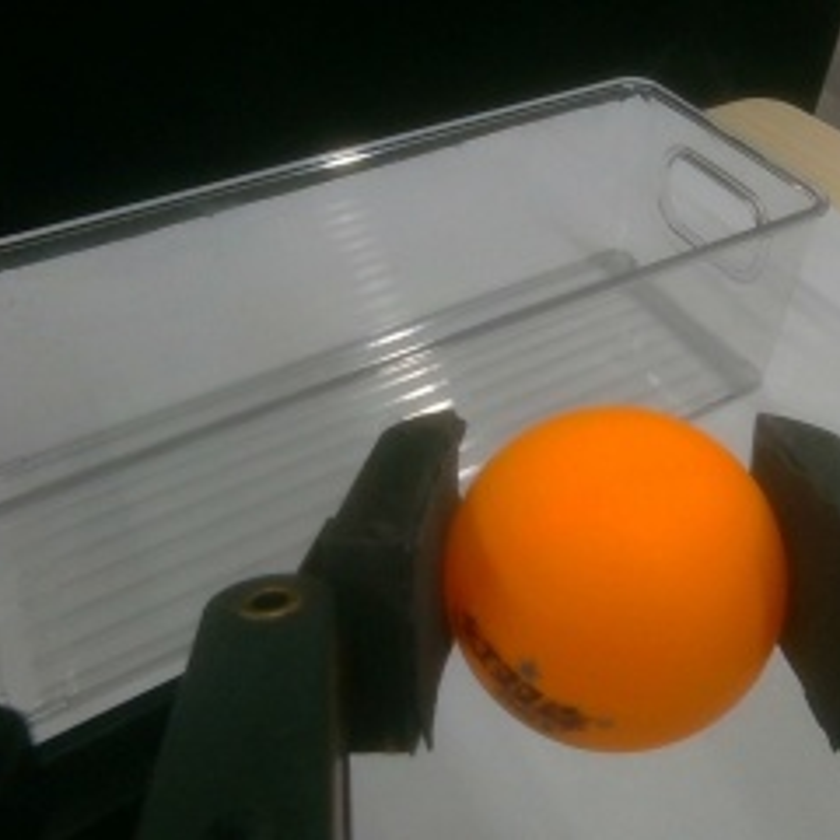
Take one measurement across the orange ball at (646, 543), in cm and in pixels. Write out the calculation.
Physical span ~ 3.7 cm
Edge pixels: (504, 701), (730, 452)
Apparent span = sqrt((730 - 504)**2 + (701 - 452)**2) = 336 px
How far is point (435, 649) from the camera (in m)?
0.08
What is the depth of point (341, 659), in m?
0.06
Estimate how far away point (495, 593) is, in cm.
7.9
